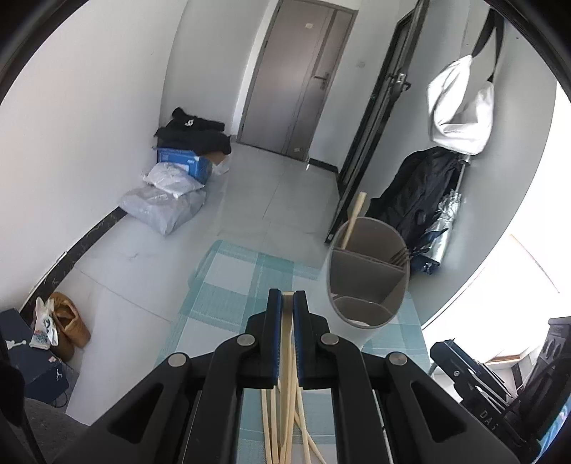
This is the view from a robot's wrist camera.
> Of point column 320, row 257 and point column 233, row 120, which lies nearer to the camera?
point column 320, row 257
> Of point column 311, row 133 and point column 383, row 169, which is a longer way from the camera?
point column 311, row 133
> For this image, determine the depth of point column 318, row 221. Measure in cm.
145cm
> what is distance of point column 215, row 151 to the camera
Measure in cm.
126cm
